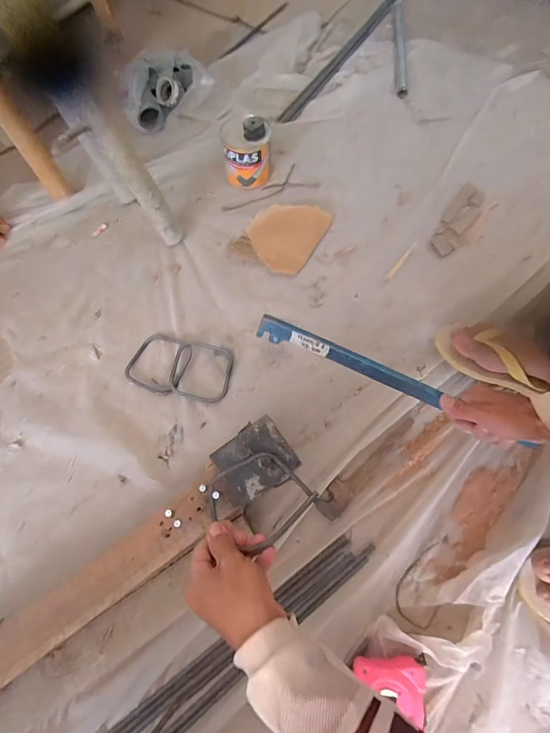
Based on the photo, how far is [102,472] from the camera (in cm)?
56.7

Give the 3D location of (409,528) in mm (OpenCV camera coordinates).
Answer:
(195, 235, 530)

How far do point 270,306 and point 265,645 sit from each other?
47.6cm

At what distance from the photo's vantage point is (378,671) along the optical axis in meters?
0.442

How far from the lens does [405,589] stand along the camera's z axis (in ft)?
1.650

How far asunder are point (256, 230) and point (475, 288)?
42.7 centimetres

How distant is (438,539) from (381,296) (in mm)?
406

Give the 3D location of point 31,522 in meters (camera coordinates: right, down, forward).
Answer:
(-0.358, 0.230, 0.540)

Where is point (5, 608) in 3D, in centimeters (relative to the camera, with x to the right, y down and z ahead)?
(-36.0, 32.4, 48.9)

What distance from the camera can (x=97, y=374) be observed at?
61.7cm

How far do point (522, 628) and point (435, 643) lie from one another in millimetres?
122

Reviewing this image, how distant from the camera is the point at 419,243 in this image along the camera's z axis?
0.711 metres

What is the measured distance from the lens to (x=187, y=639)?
47.4 centimetres

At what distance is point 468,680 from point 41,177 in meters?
1.046

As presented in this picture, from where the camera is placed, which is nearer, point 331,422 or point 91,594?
point 91,594

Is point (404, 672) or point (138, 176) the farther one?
point (138, 176)

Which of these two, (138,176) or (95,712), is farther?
(138,176)

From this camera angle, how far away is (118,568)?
17.06 inches

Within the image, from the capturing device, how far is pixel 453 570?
1.695 ft

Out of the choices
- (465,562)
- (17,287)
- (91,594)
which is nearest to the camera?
(91,594)

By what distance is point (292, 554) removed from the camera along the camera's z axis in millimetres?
514

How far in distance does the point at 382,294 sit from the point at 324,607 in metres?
0.508

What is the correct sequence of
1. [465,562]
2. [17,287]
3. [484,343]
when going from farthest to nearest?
[17,287] → [484,343] → [465,562]
